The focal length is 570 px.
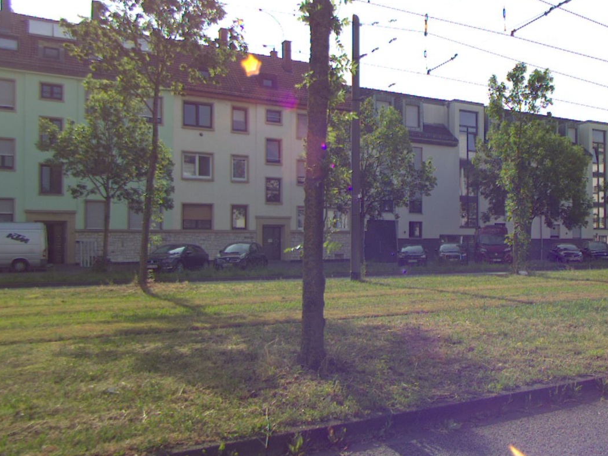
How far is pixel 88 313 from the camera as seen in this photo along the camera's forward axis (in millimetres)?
9904

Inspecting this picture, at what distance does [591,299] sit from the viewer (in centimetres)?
1028

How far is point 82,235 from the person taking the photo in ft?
113

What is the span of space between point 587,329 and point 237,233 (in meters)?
32.2

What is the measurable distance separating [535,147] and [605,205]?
2499cm

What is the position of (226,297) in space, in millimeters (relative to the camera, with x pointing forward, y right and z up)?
(11975, -1557, -1371)

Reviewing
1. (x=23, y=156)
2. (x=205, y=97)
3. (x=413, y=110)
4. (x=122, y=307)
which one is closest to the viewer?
(x=122, y=307)

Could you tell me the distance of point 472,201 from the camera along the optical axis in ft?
153

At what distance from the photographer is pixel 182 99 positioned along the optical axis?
122ft

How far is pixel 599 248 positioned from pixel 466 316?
3297cm

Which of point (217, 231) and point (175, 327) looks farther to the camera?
point (217, 231)

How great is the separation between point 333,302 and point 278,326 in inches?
130

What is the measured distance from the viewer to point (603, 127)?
52.6 metres

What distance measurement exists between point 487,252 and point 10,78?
92.5 feet

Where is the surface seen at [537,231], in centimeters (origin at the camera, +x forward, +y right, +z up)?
(4879, 2094, -31)

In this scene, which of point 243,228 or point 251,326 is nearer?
point 251,326

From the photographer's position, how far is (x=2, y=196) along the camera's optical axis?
33239mm

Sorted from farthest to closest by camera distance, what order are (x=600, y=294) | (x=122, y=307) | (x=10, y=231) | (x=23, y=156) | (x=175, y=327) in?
(x=23, y=156), (x=10, y=231), (x=600, y=294), (x=122, y=307), (x=175, y=327)

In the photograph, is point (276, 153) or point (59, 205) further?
point (276, 153)

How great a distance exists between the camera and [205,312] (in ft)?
31.5

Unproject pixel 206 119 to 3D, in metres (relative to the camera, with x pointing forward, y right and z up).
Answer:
(42.71, -6.89, 7.61)

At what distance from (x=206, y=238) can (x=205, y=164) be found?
734 cm

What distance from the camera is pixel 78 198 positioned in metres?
34.5
